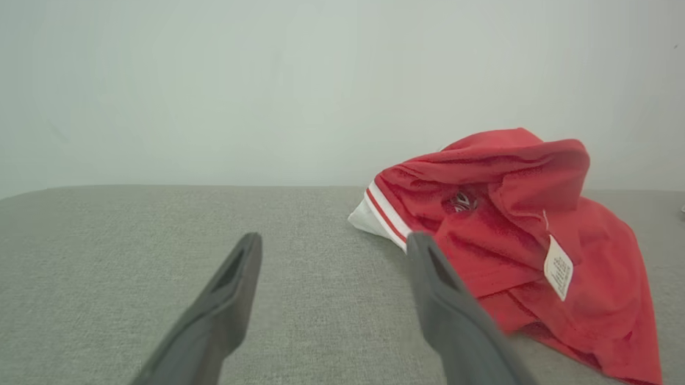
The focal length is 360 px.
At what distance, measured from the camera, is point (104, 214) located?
1.133ft

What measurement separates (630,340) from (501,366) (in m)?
0.240

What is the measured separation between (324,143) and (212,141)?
0.578 feet

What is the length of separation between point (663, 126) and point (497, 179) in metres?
0.659

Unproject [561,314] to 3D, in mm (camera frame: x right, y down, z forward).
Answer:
(139, 77, 220)

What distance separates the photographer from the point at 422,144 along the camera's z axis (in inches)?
24.17

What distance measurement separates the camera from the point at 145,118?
0.530m

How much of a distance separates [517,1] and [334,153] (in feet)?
1.136

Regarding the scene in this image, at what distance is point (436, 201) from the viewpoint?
0.271 metres

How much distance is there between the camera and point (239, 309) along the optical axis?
0.268ft

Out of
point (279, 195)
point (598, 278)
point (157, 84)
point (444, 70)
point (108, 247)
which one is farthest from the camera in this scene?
point (444, 70)

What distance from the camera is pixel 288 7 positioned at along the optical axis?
0.506 meters

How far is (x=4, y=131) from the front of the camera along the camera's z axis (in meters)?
0.506

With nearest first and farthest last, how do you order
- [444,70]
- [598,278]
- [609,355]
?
[609,355]
[598,278]
[444,70]

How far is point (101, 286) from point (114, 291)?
0.013 meters

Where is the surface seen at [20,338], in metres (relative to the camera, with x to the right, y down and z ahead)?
(-0.207, 0.093, 0.205)

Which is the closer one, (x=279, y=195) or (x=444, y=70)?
(x=279, y=195)

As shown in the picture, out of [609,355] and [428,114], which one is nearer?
[609,355]

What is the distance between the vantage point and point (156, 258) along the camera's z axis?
0.927ft

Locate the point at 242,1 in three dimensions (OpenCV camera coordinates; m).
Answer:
(-0.134, -0.254, 0.496)

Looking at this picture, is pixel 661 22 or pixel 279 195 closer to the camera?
pixel 279 195

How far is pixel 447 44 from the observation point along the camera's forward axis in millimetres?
557

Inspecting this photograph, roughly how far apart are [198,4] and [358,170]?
328 millimetres
